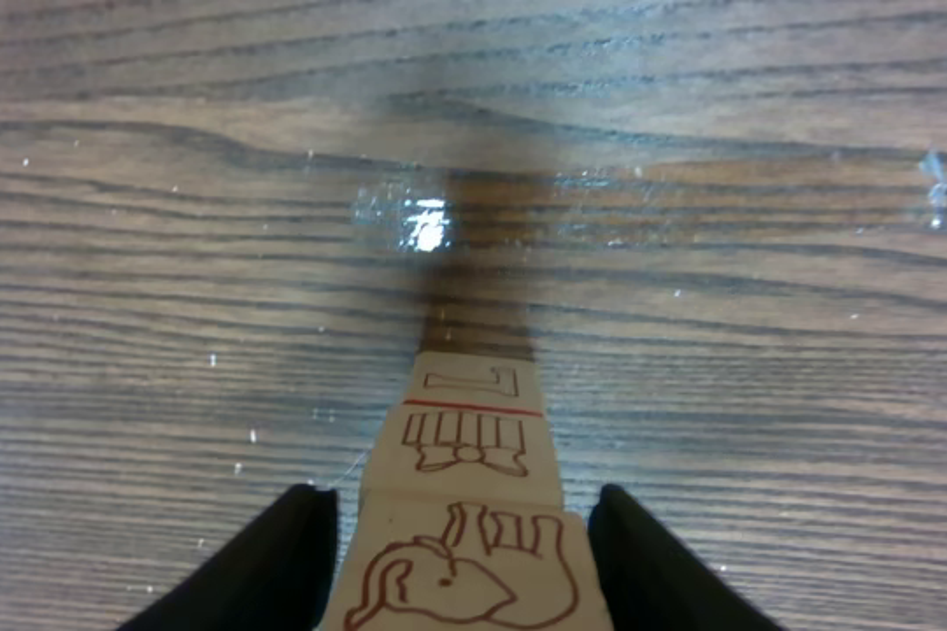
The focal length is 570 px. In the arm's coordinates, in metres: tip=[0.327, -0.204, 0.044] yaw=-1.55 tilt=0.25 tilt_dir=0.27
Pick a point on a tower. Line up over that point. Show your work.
Tower: pixel (469, 474)
Going straight down, the gripper lands at: (452, 407)
Offset right in the image ≈ 0.005 m
Offset up in the image ≈ 0.012 m, after correcting for the viewing angle (in raw pixels, the point is below the landing spot)
Image right, in the arm's axes = (cos(yaw), sin(yaw)) = (cos(-1.55), sin(-1.55)) = (0.021, -1.000)
Image up, in the arm's axes = (-sin(yaw), cos(yaw)) = (1.000, 0.021)
Move = offset right × image right + offset up × image up = 0.005 × (0.021, -1.000) + 0.012 × (1.000, 0.021) = (0.012, -0.005) m
Target = tip + move = (0.327, -0.204) + (0.012, -0.005) = (0.339, -0.209) m
Distance to move = √(0.012² + (-0.005)²) = 0.013 m
Lined up to begin with (within 0.02 m)? 0.013 < 0.02, so yes
